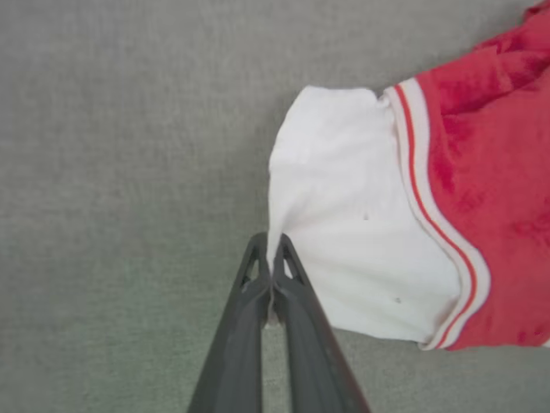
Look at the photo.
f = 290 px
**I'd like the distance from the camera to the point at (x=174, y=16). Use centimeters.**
Approx. 14.9 cm.

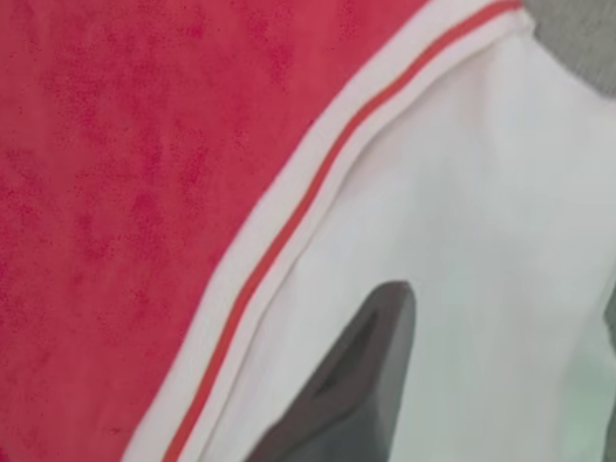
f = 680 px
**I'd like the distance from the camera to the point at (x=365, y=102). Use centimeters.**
Approx. 15.8 cm.

